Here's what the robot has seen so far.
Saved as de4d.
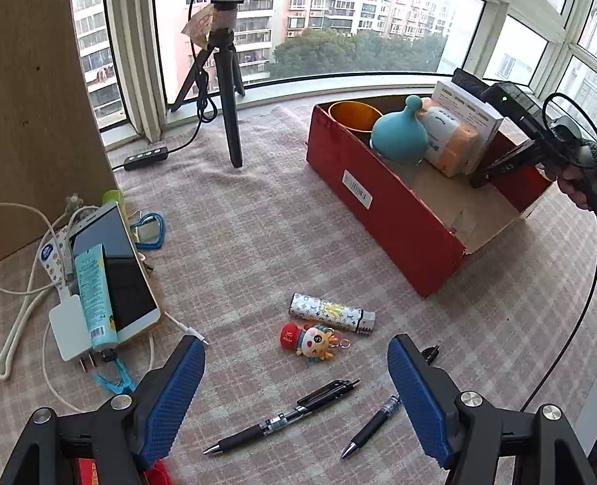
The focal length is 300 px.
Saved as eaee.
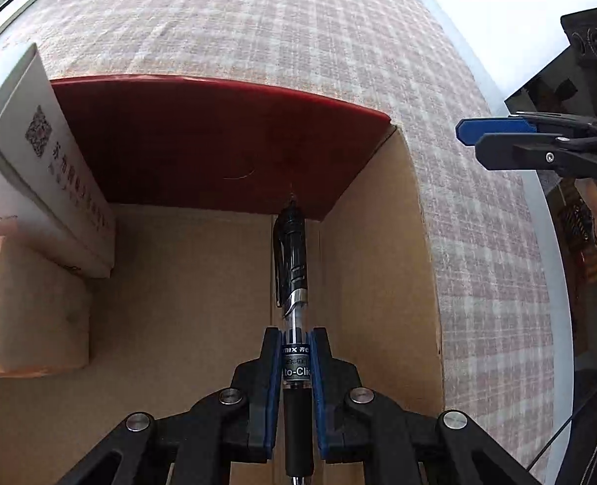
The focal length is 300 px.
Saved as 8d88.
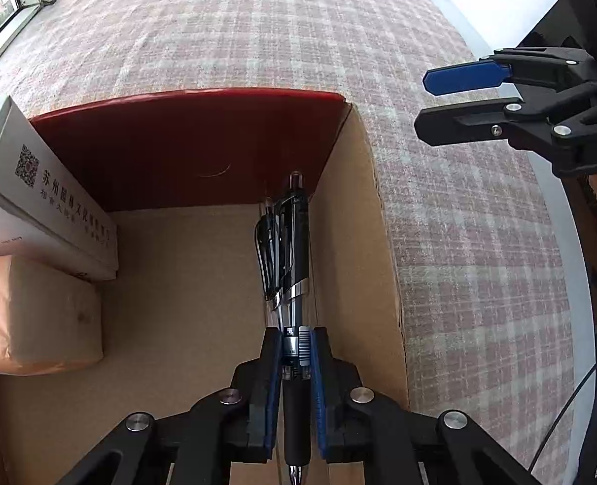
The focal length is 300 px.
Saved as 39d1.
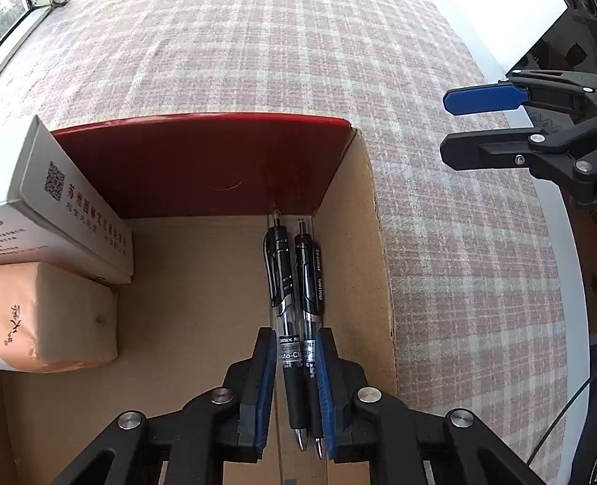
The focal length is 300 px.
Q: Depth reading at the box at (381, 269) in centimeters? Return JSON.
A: {"result_cm": 10.2}
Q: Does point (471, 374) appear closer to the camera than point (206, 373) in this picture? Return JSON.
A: {"result": false}
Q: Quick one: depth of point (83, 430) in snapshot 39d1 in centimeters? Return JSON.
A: {"result_cm": 12.9}
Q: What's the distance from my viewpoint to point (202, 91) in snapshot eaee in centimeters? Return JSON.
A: {"result_cm": 9.3}
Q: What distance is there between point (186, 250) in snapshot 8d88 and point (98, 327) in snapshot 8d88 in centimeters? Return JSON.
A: {"result_cm": 7.1}
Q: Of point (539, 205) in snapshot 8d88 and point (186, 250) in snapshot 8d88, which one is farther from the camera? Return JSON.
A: {"result": "point (539, 205) in snapshot 8d88"}
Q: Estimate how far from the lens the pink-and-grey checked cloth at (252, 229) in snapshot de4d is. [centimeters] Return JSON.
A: {"result_cm": 33.8}
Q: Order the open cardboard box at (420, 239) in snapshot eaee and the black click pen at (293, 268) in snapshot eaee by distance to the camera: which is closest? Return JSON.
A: {"result": "open cardboard box"}
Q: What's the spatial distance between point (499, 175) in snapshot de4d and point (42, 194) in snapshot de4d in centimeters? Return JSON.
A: {"result_cm": 55.1}
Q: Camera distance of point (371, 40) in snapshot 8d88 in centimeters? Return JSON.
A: {"result_cm": 28.0}
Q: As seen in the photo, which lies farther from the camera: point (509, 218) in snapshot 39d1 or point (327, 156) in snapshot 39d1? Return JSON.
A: {"result": "point (509, 218) in snapshot 39d1"}
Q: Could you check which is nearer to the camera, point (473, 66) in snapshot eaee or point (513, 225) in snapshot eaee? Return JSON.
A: {"result": "point (513, 225) in snapshot eaee"}
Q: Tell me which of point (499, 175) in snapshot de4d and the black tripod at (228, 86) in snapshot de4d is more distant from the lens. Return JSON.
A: {"result": "black tripod at (228, 86) in snapshot de4d"}
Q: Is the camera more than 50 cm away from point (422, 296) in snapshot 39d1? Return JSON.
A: {"result": false}
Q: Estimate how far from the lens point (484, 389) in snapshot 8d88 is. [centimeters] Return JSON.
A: {"result_cm": 17.5}
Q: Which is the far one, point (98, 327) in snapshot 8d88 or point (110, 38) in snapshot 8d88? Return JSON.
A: {"result": "point (110, 38) in snapshot 8d88"}
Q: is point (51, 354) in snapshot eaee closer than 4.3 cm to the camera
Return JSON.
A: {"result": false}
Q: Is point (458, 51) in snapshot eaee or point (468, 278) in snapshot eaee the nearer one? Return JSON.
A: {"result": "point (468, 278) in snapshot eaee"}
